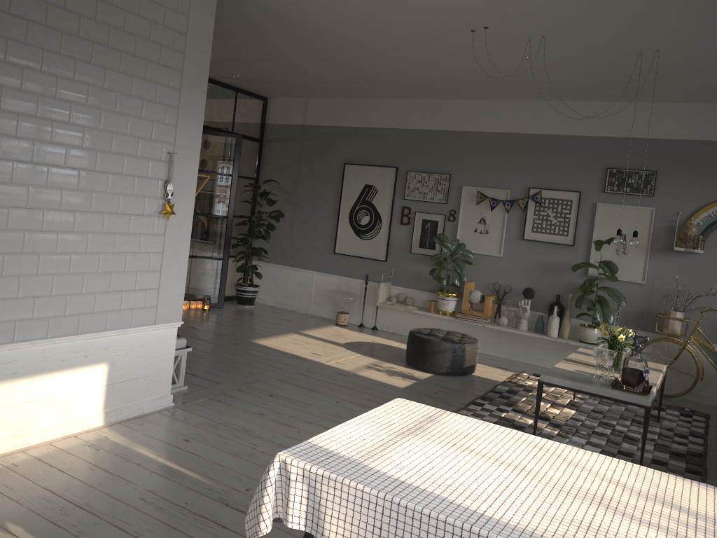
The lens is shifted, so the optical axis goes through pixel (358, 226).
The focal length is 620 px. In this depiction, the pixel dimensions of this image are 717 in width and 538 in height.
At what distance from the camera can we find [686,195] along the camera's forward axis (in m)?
6.35

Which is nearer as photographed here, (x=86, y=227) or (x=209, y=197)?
(x=86, y=227)

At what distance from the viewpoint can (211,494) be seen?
3.13 meters

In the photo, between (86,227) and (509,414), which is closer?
(86,227)

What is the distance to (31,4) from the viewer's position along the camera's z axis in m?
3.16

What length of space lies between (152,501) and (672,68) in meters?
5.01

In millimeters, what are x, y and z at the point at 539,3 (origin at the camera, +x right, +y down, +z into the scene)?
(1193, -1468, 4083)

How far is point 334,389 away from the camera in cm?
518

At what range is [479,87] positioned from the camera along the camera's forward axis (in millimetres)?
6807

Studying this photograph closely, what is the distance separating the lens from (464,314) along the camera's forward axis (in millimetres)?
7195

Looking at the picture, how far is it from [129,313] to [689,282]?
5382 mm

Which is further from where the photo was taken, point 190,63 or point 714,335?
point 714,335

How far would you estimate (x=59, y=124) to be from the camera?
336 cm

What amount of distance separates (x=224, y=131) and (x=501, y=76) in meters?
3.97

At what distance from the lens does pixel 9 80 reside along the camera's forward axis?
3.11 meters

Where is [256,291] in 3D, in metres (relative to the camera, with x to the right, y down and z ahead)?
(-1.41, 0.90, 8.57)

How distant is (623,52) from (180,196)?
3.59 meters

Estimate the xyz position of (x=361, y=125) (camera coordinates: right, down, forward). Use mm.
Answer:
(42, -1355, 8320)

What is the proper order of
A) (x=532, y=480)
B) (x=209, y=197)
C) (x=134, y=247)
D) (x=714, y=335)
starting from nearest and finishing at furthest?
1. (x=532, y=480)
2. (x=134, y=247)
3. (x=714, y=335)
4. (x=209, y=197)

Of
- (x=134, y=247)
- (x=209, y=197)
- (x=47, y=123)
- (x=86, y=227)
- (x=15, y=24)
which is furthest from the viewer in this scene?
(x=209, y=197)

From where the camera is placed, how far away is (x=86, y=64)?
346cm

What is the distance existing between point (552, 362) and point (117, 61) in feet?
18.0

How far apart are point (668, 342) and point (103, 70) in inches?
230
